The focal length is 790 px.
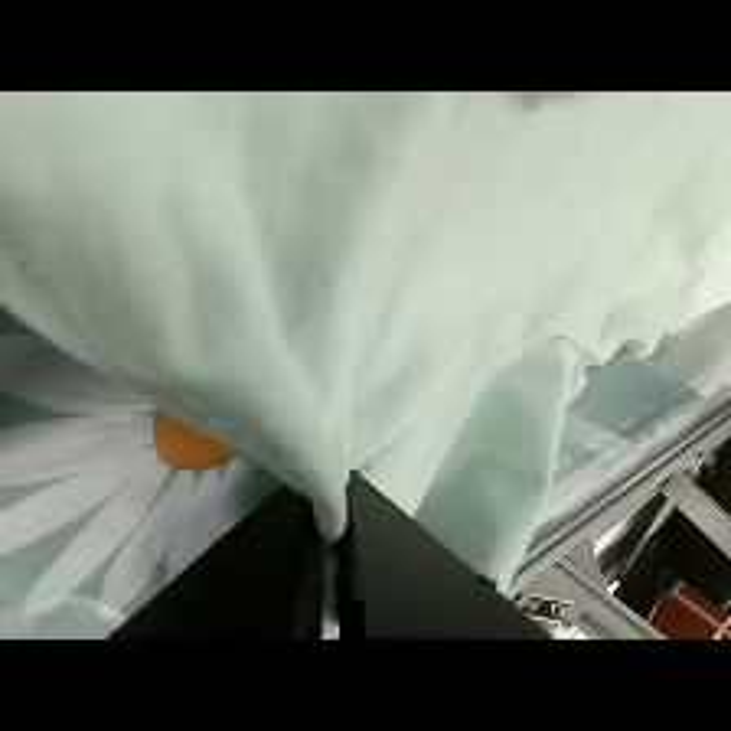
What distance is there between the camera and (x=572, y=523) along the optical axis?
1.511ft

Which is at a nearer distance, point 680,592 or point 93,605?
point 93,605

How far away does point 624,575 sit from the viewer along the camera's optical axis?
24.63 inches

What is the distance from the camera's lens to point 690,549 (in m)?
0.595

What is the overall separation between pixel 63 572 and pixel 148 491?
2.4cm

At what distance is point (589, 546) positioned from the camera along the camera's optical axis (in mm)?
461

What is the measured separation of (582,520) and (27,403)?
398 mm

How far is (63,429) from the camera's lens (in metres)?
0.146

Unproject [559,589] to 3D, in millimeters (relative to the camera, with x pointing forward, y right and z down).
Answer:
(435, 121, 117)

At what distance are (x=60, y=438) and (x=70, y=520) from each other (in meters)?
0.023

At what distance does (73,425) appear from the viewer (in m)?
0.147

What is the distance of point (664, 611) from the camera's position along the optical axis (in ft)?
2.038

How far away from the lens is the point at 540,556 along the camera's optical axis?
1.427 ft

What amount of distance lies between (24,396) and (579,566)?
0.384 meters

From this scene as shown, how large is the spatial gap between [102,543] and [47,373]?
5.2 centimetres

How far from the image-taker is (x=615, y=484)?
0.501m

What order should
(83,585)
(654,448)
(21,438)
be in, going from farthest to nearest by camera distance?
(654,448)
(83,585)
(21,438)

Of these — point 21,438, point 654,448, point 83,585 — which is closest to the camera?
point 21,438

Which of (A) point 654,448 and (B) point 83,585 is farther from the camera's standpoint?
(A) point 654,448

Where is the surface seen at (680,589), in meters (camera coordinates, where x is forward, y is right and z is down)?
(0.620, 0.269, 0.167)

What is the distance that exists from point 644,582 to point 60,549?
1.857 ft

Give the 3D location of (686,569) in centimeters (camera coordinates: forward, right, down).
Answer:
(60.9, 26.9, 14.9)
